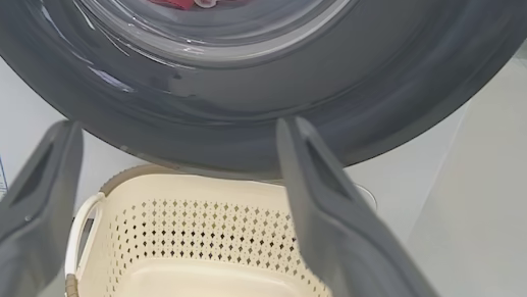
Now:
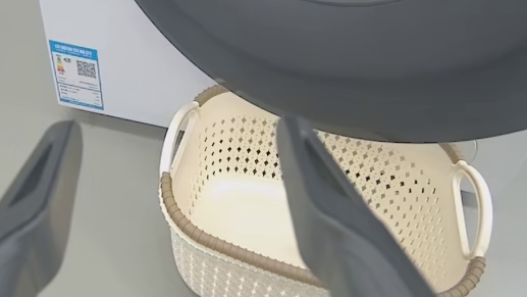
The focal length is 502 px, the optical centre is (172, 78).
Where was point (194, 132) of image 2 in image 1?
[102, 223]
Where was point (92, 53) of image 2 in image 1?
out of view
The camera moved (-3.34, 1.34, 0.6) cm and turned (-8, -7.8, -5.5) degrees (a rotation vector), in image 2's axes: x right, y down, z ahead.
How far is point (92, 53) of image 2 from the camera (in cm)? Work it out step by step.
In image 1: out of view, so can't triangulate
Depth by eye ≈ 61.0 cm
